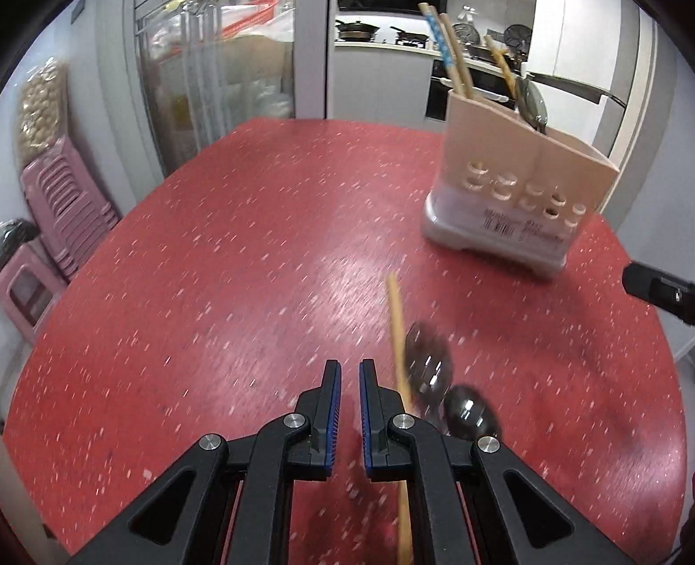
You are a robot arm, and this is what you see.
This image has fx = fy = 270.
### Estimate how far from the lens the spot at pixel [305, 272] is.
21.0 centimeters

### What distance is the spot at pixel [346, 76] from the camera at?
153.5 centimeters

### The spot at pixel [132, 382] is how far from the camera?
13.9 centimeters

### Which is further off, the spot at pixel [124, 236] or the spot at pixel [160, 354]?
The spot at pixel [124, 236]

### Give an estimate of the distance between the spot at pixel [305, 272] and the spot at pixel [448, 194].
13.1 centimeters

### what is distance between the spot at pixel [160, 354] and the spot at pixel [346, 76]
205.0 centimeters

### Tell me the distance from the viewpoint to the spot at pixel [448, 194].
20.4 centimeters

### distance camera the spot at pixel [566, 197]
15.6 centimeters

